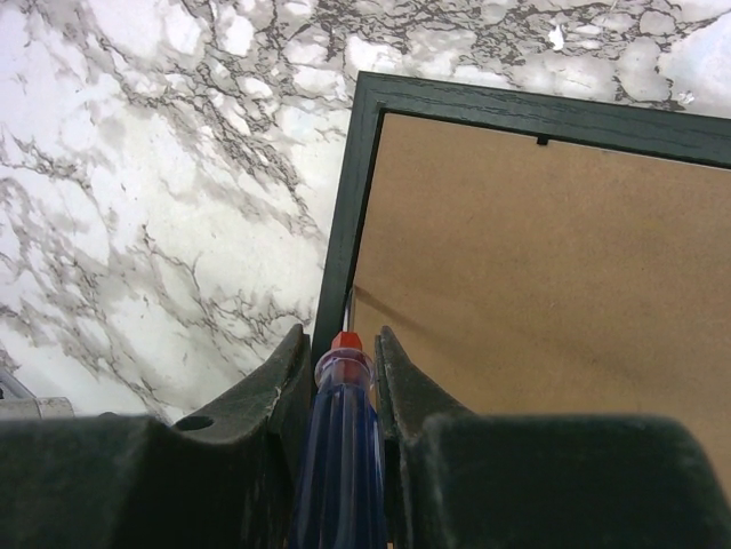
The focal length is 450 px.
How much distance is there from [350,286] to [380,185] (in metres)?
0.055

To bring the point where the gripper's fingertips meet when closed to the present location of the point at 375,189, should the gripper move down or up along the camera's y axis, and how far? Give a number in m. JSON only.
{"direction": "up", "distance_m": 0.064}

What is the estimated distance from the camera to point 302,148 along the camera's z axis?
0.248 meters

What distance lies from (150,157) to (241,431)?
287 millimetres

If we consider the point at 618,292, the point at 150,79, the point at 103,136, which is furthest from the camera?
the point at 103,136

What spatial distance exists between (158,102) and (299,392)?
10.65 inches

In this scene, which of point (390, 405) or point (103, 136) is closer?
point (390, 405)

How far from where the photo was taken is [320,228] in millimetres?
251

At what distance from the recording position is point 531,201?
19.2cm

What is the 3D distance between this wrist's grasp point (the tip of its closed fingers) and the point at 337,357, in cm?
1.9

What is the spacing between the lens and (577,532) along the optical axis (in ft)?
0.098

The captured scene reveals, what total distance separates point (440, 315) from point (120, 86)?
0.267m

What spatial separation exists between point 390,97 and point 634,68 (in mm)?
101

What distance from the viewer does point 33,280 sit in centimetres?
39.1

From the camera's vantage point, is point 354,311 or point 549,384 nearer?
point 549,384

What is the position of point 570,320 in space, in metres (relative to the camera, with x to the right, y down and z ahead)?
(0.087, 0.019, 0.192)

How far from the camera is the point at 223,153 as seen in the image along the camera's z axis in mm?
273

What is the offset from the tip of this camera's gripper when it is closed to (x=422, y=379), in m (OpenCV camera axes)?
(0.018, 0.003, -0.050)

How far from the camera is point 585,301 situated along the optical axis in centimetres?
18.9

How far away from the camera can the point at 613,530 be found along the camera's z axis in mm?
30

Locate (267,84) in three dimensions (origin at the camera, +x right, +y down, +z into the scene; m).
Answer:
(-0.057, -0.109, 0.251)

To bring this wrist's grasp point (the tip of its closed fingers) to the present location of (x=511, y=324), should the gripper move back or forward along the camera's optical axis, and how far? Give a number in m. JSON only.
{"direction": "forward", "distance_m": 0.055}

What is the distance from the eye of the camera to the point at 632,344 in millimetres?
184

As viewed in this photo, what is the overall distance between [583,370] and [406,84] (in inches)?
5.90

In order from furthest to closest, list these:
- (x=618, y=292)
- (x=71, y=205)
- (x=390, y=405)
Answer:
(x=71, y=205) > (x=618, y=292) > (x=390, y=405)

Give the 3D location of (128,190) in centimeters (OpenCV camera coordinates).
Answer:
(-17.1, -6.2, 31.6)

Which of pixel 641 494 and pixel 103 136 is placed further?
pixel 103 136
